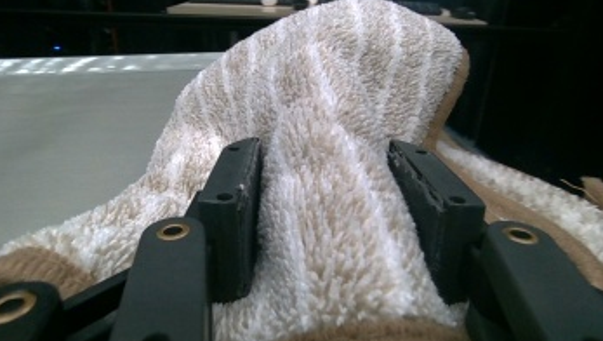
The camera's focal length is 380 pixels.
How far away does the spot at x=405, y=169 sit from the point where this was shot? (Unit: cm) Tell me briefly. The depth is 9.4 centimetres.
what is distance between the cloth at x=341, y=124 and the spot at x=405, y=169
(Unit: cm) Tell me briefly. Roughly 2.0 centimetres in a straight line.
What is the direct line distance between the spot at x=503, y=82 and the spot at x=379, y=320? (Unit: cm) Tell me briefly. roughly 121.9 centimetres
What is the direct line distance between the spot at x=72, y=0 and the spot at x=567, y=129? (Unit: cm) Tell me briefly. Roughly 201.1 centimetres in a straight line.
